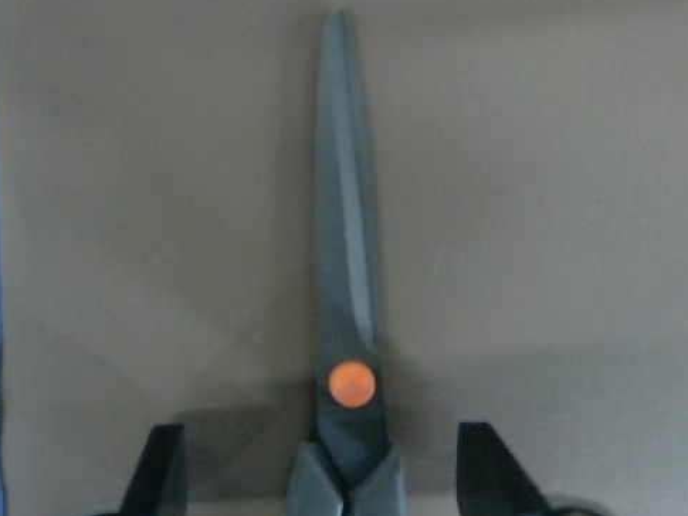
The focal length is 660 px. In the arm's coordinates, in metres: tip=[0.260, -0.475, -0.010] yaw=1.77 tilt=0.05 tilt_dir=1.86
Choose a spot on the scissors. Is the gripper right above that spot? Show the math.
Scissors: pixel (346, 495)
Going straight down, the gripper lands at: (318, 455)
Error right in the image ≈ 0.005 m
Error up in the image ≈ -0.004 m
Image right, in the arm's axes = (cos(yaw), sin(yaw)) = (cos(1.77), sin(1.77)) = (-0.198, 0.980)
Image up, in the arm's axes = (-sin(yaw), cos(yaw)) = (-0.980, -0.198)
Move = error right × image right + error up × image up = 0.005 × (-0.198, 0.980) + (-0.004) × (-0.980, -0.198) = (0.003, 0.006) m
Goal = tip + move = (0.260, -0.475) + (0.003, 0.006) = (0.263, -0.469) m
Distance to move = √(0.003² + 0.006²) = 0.007 m
Lined up (within 0.02 m)? 0.007 < 0.02, so yes
